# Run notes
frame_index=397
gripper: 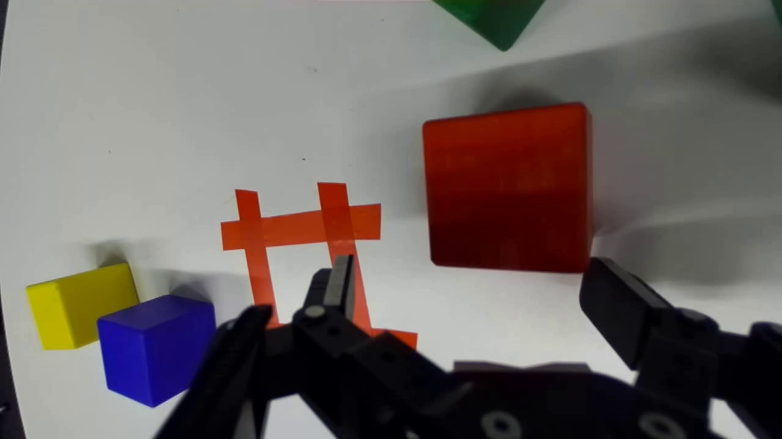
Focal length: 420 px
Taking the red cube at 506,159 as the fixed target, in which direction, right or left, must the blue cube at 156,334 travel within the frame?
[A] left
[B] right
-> [B]
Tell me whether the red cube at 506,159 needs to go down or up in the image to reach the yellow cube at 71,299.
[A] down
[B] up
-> [A]
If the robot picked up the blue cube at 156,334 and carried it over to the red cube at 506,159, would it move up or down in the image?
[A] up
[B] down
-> [A]
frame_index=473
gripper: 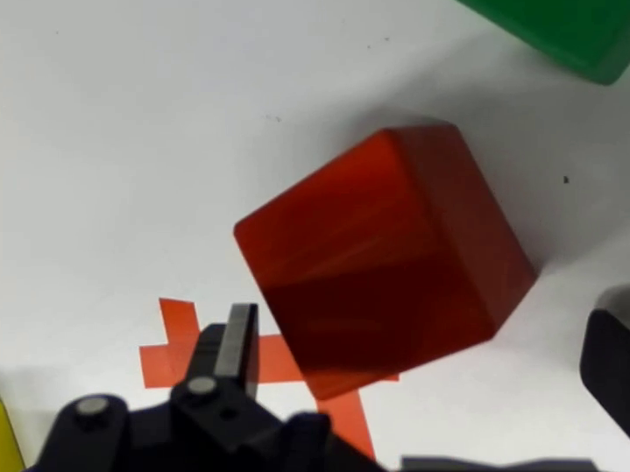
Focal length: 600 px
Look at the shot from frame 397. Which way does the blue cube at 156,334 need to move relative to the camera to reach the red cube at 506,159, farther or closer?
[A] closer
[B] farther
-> [A]
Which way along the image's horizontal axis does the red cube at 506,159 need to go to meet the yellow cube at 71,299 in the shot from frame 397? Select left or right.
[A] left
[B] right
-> [A]
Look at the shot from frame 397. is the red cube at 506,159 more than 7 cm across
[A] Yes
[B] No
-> [B]
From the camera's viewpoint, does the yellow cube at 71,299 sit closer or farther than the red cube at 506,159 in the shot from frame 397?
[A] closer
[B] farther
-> [B]
